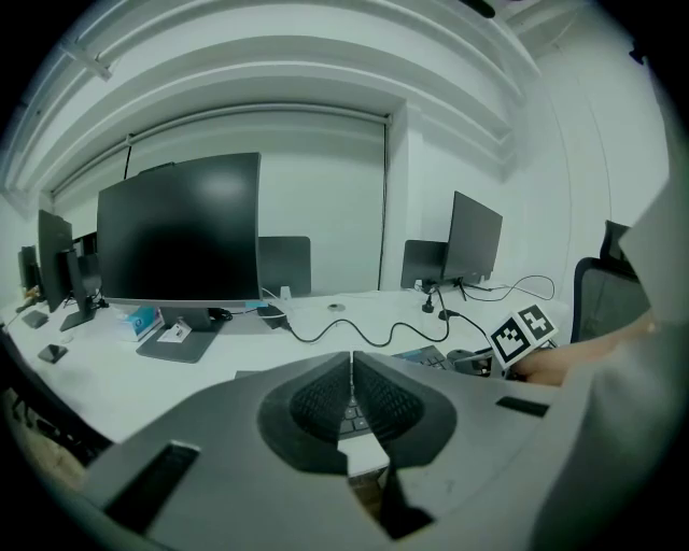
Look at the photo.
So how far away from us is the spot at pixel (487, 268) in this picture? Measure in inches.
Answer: 32.5in.
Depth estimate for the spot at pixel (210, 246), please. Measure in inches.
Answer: 10.5in.
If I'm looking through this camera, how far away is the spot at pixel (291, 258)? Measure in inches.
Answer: 23.4in.
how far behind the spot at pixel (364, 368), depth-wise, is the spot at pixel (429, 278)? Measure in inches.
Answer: 27.4in.
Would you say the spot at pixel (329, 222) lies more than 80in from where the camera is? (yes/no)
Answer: No.
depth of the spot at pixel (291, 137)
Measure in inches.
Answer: 27.7in.
